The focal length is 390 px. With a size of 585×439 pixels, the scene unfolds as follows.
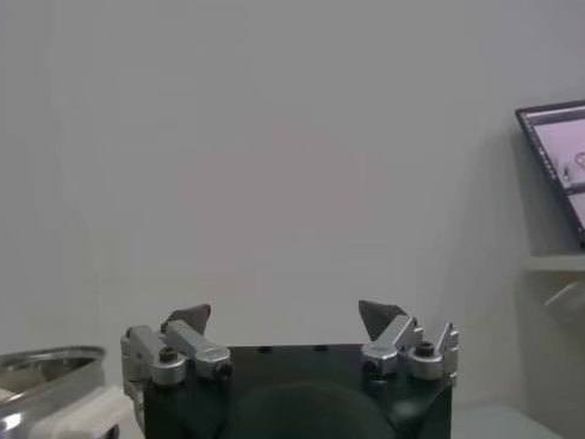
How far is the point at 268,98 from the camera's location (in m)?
0.647

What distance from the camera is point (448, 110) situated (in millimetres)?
673

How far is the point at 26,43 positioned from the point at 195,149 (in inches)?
12.87

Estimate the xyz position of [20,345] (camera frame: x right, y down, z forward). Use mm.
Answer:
(-431, 199, 595)

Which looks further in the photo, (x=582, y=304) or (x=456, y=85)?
(x=456, y=85)

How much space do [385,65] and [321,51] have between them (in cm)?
11.0

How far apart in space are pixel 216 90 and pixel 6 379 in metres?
0.489

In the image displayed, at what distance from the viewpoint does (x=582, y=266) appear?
1.716 ft

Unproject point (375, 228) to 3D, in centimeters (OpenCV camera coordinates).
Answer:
(13.5, 1.5, 64.7)

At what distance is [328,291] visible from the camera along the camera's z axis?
634 millimetres

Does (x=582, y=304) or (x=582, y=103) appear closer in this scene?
(x=582, y=304)

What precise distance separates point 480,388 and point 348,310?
24.9cm

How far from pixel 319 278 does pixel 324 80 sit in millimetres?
326

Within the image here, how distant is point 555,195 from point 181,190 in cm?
58.2

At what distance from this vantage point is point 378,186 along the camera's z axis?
65.2 cm

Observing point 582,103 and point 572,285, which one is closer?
point 572,285

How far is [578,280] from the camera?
0.561 metres

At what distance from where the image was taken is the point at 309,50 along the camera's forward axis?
658 mm

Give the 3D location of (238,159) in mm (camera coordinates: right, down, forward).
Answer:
(-88, -97, 637)

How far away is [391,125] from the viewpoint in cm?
66.2

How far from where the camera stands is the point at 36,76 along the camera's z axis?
24.35 inches
